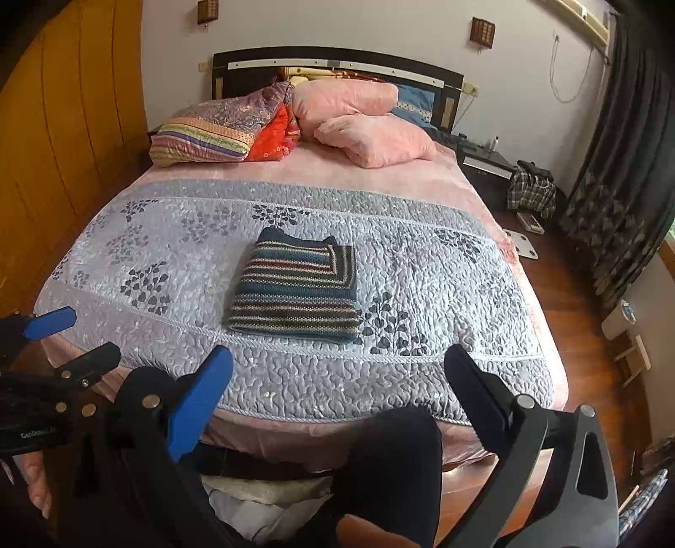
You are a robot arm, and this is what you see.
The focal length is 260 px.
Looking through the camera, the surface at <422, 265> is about 69.3 cm away.
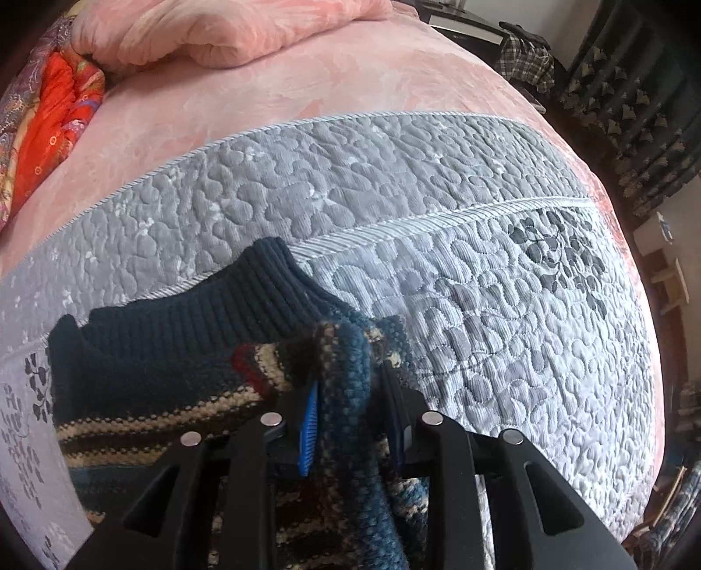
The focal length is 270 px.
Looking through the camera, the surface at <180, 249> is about 19.1 cm away.
